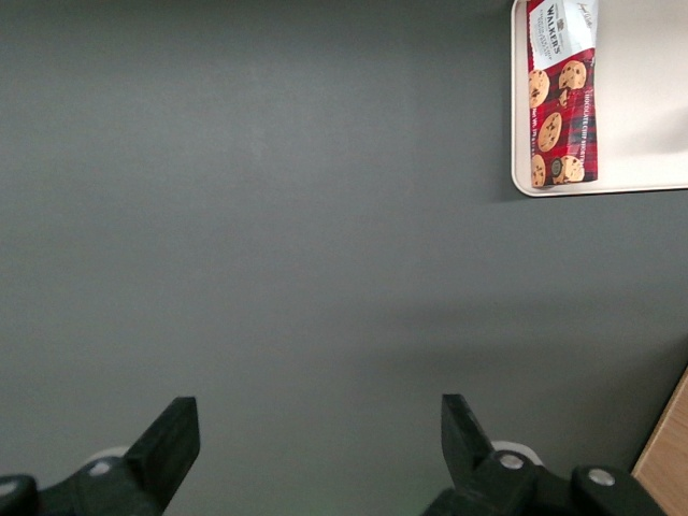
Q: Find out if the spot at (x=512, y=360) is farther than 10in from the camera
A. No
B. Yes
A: B
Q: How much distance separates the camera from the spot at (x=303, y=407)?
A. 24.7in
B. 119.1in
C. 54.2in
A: A
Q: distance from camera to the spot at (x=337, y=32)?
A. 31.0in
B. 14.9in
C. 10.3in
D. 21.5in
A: D
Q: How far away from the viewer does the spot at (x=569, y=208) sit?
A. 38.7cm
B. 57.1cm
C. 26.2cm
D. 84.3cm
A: B
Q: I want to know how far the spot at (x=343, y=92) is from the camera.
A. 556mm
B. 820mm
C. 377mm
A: A
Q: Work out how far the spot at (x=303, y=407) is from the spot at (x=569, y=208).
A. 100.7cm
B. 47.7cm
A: B
